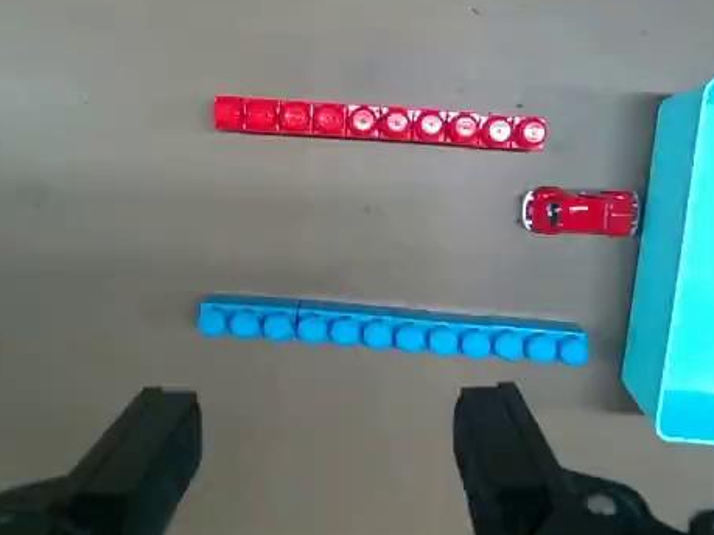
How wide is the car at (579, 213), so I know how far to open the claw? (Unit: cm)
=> 4.1 centimeters
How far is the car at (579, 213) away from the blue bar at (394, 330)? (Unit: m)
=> 0.214 meters
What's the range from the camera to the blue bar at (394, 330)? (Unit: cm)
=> 55.8 centimeters
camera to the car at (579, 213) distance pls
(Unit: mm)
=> 589 millimeters
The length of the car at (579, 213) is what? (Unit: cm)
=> 11.2 centimeters
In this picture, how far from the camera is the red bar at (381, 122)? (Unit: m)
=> 0.547 meters
